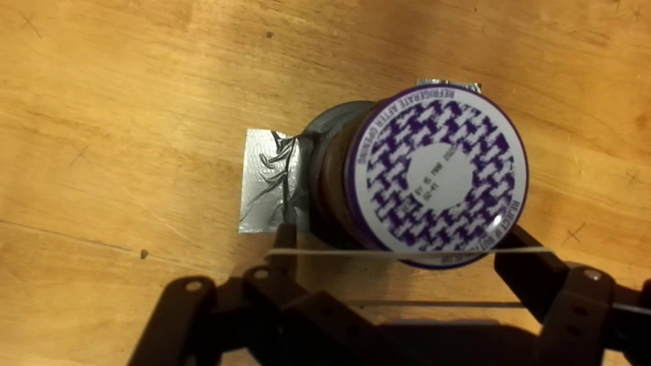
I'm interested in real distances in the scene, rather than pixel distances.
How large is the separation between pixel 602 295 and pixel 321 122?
0.188 m

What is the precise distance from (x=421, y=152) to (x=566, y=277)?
0.194 feet

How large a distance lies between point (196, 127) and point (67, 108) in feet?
0.266

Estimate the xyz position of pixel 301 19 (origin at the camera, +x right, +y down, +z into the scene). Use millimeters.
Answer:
(-16, -112, 259)

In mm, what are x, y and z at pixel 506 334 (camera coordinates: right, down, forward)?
(44, 37, 91)

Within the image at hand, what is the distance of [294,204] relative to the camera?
26.0 cm

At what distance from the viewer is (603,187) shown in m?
0.286

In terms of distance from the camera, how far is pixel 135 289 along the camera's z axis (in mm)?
250

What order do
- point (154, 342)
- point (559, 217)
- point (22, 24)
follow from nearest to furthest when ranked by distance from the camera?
1. point (154, 342)
2. point (22, 24)
3. point (559, 217)

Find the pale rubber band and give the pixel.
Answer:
[335,252]

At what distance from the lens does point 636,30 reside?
286 millimetres

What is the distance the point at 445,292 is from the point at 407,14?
202 millimetres

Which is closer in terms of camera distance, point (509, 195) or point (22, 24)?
point (509, 195)

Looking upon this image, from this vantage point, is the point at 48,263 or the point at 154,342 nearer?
the point at 154,342

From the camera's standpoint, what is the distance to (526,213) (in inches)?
11.03

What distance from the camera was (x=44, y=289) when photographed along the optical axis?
0.245 meters

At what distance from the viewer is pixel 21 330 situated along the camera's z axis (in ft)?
0.797

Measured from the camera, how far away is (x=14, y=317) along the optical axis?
0.796 ft
